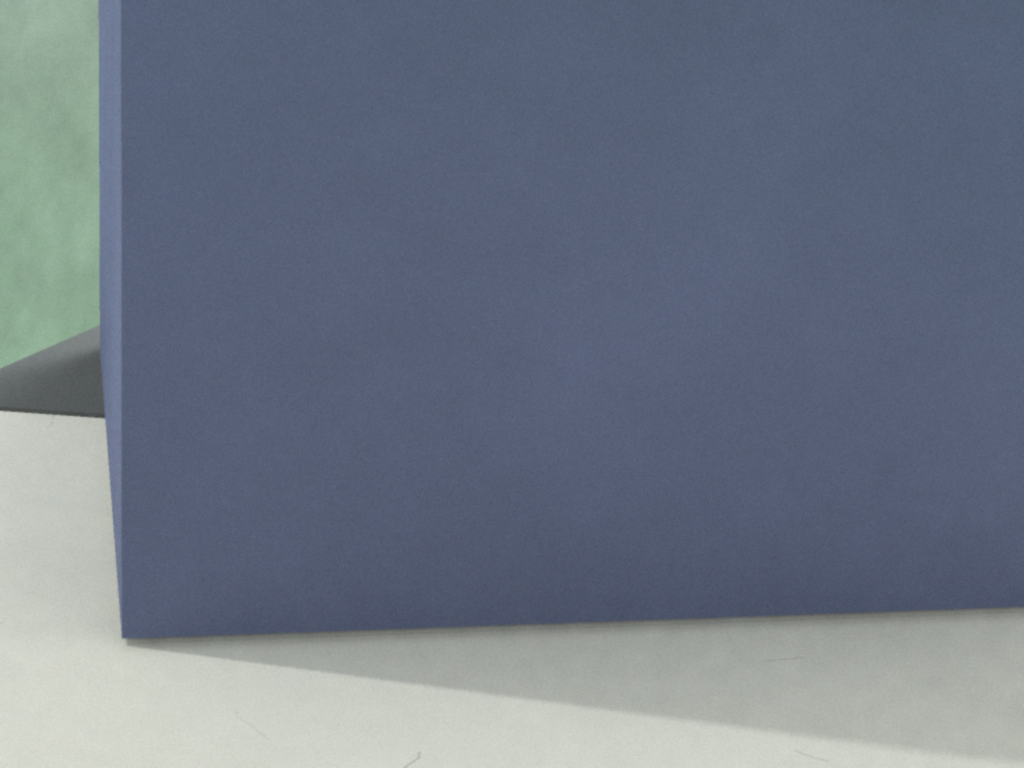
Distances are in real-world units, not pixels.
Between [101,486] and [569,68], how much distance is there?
0.229 metres

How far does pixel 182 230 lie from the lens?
1.408 feet

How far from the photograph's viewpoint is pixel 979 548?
0.491 m

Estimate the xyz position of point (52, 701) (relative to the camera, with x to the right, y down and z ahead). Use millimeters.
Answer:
(-99, 69, 408)

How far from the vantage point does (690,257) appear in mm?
458

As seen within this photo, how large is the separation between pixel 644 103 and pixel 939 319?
0.313 feet

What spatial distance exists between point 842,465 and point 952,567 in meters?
0.043

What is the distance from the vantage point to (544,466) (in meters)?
0.460

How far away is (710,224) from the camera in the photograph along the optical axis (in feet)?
1.499

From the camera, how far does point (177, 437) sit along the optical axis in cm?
43.8

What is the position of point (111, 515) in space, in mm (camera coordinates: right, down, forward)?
(-118, 39, 556)

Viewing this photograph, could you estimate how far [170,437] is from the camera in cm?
43.8

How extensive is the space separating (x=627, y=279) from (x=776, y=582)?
0.089 metres

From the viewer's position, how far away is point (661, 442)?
1.527ft

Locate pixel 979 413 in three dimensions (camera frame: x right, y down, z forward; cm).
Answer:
(12.0, 0.8, 48.3)

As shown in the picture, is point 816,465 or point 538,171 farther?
point 816,465

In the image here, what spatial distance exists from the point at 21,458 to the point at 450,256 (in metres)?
0.234

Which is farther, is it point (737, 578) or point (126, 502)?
point (737, 578)

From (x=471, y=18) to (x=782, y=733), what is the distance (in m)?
0.175

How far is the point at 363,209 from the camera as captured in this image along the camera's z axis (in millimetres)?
437
